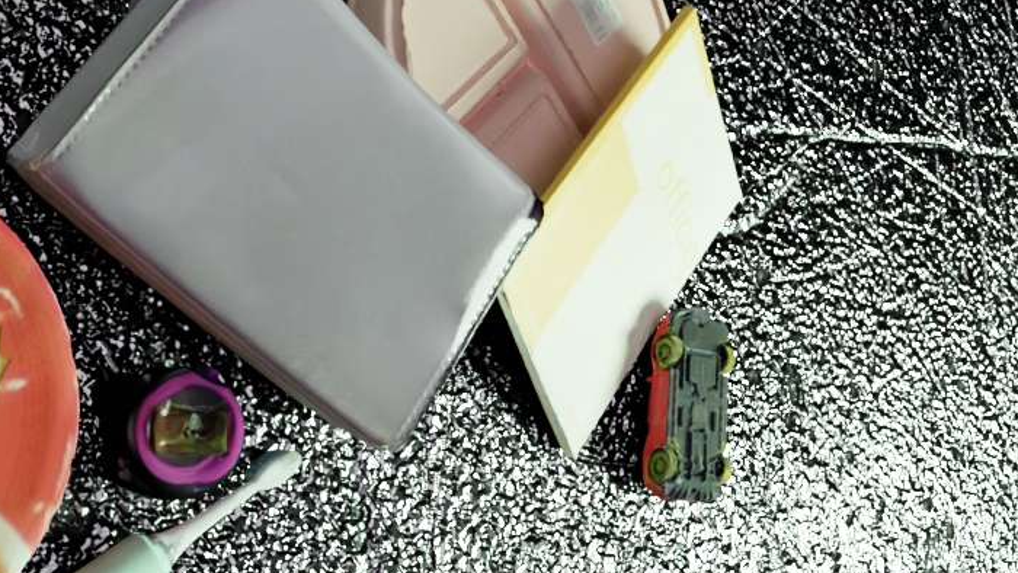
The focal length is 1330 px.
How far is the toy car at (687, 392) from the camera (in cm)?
73.7
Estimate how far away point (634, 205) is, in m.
0.706
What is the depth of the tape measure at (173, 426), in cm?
56.7
